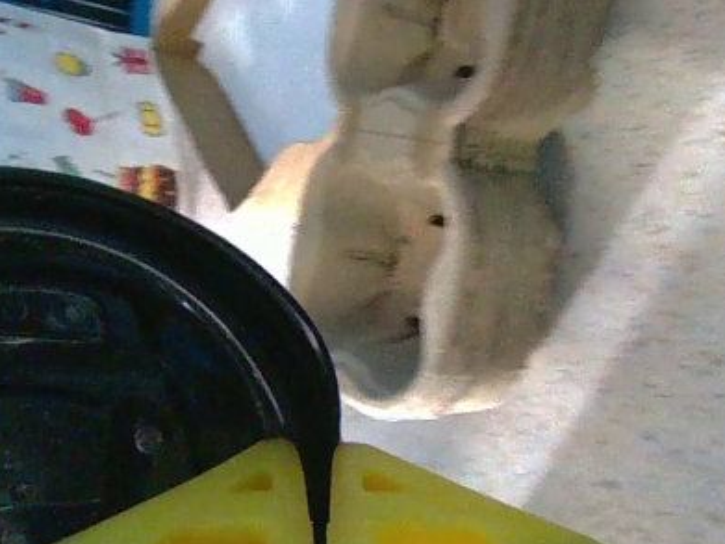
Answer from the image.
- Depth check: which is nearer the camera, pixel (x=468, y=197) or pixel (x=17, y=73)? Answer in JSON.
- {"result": "pixel (x=468, y=197)"}
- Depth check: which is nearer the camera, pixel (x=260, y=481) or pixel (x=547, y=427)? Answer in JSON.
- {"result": "pixel (x=260, y=481)"}
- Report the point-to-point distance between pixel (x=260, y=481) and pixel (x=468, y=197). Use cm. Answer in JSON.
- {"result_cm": 18.7}
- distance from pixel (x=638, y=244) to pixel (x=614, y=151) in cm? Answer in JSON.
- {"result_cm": 4.0}
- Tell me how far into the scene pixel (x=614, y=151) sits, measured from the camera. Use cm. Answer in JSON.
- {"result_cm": 30.5}
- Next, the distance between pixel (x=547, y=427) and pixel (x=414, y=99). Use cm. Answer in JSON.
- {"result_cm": 15.4}
